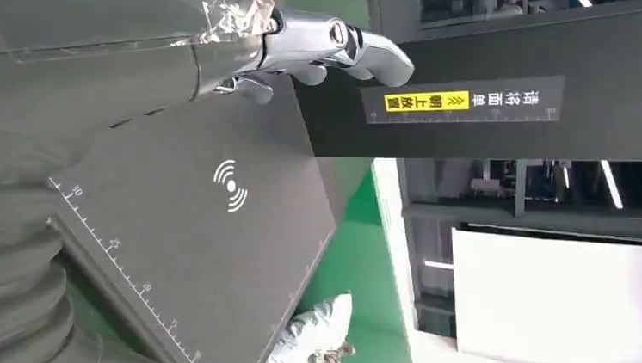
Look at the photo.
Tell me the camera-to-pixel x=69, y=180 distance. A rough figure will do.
It's roughly 0.24 metres from the lens.
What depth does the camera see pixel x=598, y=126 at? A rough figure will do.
Close to 0.37 metres.
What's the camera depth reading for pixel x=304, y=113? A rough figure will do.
Somewhere near 0.51 metres.
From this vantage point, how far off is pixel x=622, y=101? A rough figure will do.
0.35 metres, roughly.
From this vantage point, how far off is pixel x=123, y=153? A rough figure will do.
0.27 metres.
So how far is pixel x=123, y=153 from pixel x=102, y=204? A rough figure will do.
It's about 0.04 metres.
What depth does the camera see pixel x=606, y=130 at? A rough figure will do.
Approximately 0.37 metres.
